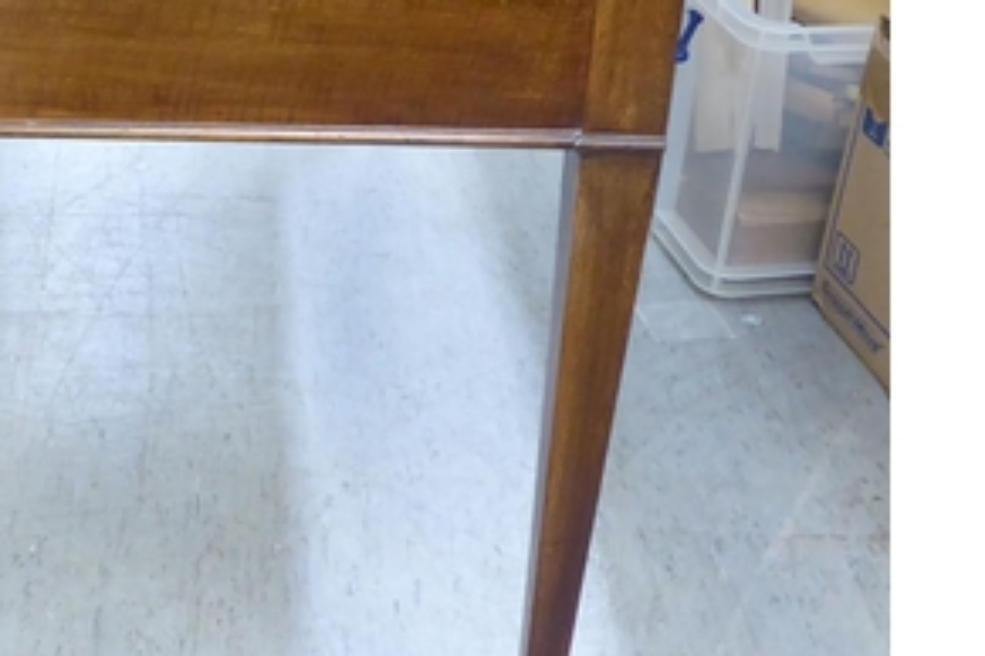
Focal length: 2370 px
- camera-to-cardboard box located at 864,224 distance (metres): 2.1
